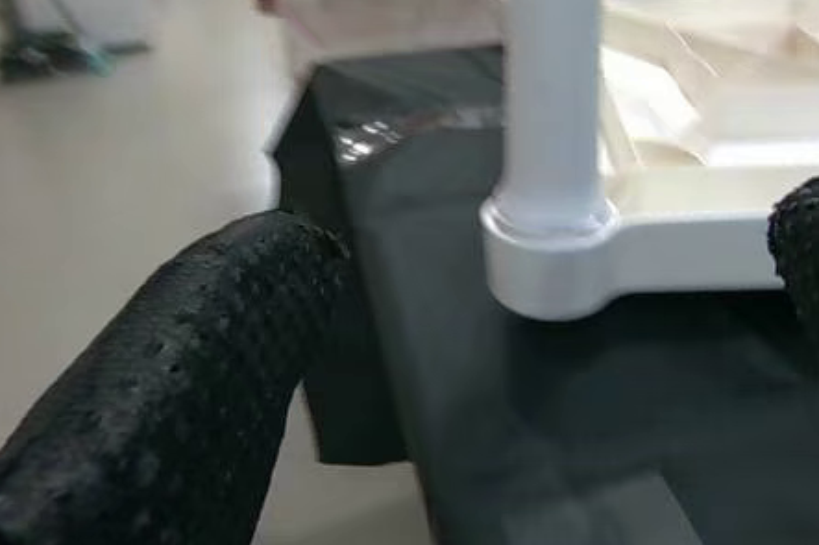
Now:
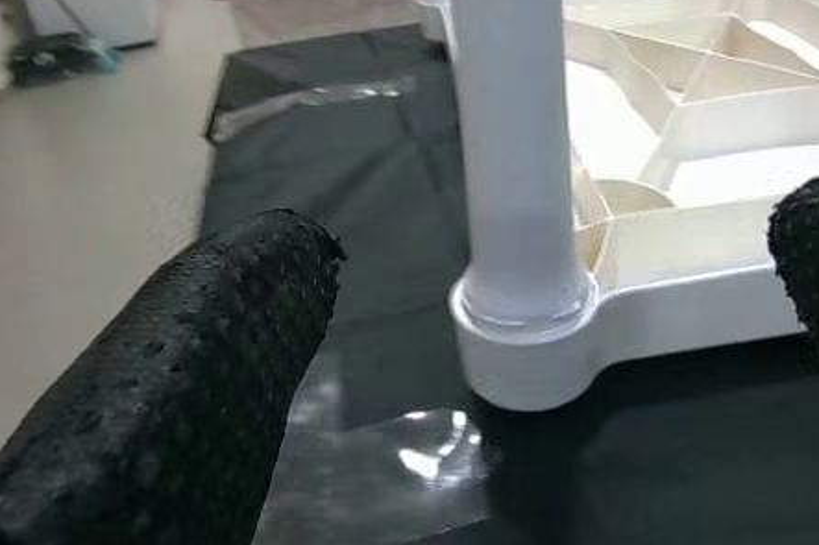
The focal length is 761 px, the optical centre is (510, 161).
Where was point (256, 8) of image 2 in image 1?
[303, 14]
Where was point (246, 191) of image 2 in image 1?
[421, 224]
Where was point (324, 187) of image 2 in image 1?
hidden
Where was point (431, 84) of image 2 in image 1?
hidden
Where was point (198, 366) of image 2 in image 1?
on the gripper
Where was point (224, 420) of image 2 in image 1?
on the gripper
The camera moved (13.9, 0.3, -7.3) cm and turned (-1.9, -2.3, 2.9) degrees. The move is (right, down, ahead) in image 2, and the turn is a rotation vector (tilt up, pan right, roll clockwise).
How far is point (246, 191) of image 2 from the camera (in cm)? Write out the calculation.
Same point in image 1: (421, 224)
Lens distortion: small
Without the rotation = (421, 224) rotated by (1.9, 2.3, -2.9) degrees = (455, 202)
Shift in x = 455 - 246 = 209 px
Pixels from centre = 455 - 510 = -55 px
Depth = (focal length · move right - pixels from centre · move ahead) / shift = (761 · 13.9 - (-55) · (-7.3)) / 209 = (10577.9 - 401.5) / 209 = 10176.4 / 209 = 48.7 cm
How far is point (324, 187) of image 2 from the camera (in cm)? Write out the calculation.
Same point in image 1: hidden, so can't triangulate
Depth ≈ 48.1 cm
